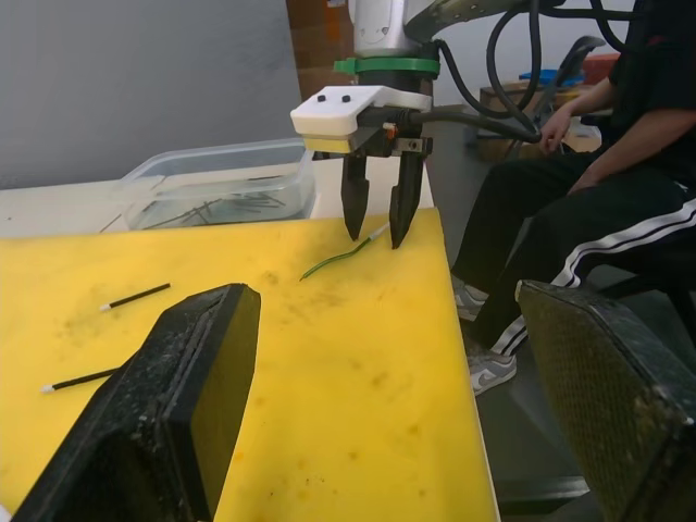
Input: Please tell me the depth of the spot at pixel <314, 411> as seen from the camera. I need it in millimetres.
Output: 228 millimetres
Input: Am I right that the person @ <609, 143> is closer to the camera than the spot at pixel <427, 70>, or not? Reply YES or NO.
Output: NO
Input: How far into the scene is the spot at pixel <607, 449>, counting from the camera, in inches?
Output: 2.7 inches
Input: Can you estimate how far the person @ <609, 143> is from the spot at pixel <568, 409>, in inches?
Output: 42.5 inches
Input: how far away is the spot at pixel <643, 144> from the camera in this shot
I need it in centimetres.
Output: 89.7 centimetres
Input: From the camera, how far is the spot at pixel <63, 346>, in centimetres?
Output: 30.1 centimetres
